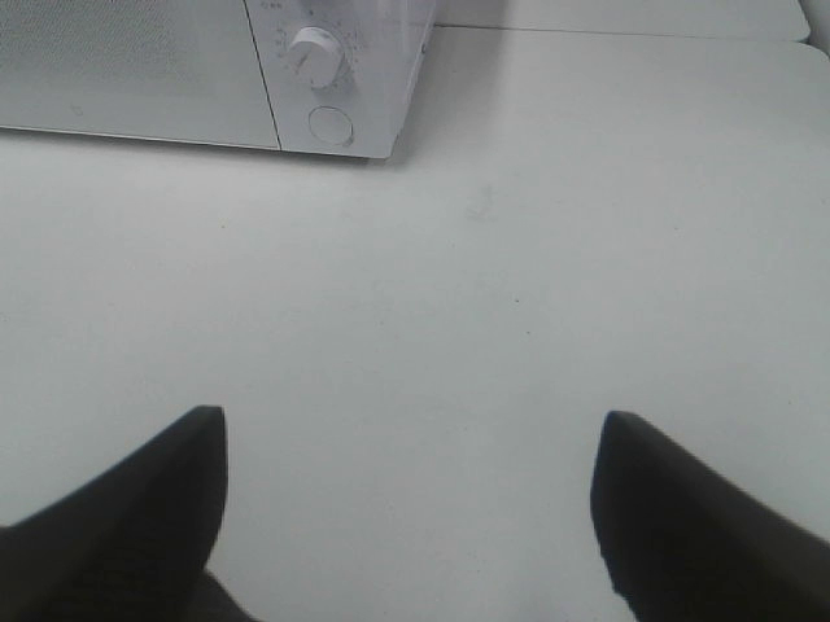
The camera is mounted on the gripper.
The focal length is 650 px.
With pixel x growing to the right, is the round button near 315,51's x-coordinate smaller or larger than the gripper's in the camera image?
Smaller
If I crop the image to keep only what lies right of the gripper, will the round button near 315,51 still be in the crop?
No
